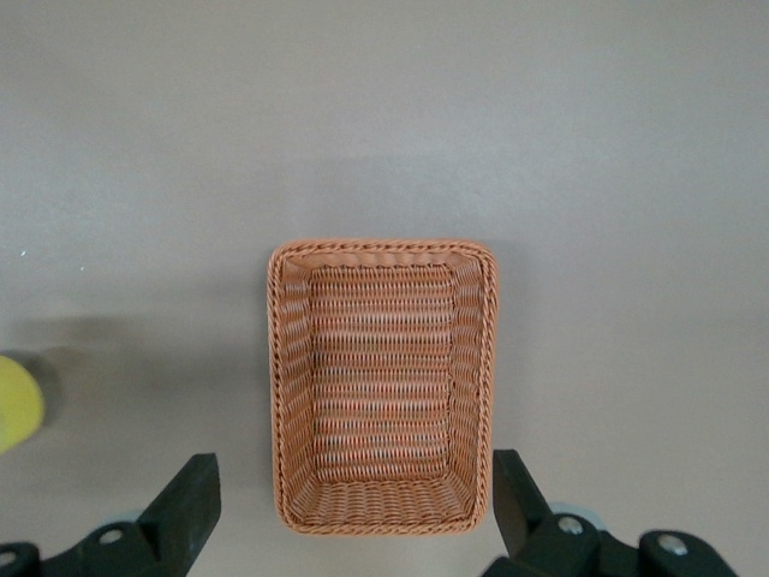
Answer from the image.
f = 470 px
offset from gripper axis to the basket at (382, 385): Right by 0.9 cm / down by 10.3 cm.
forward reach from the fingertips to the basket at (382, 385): 39.6 cm.
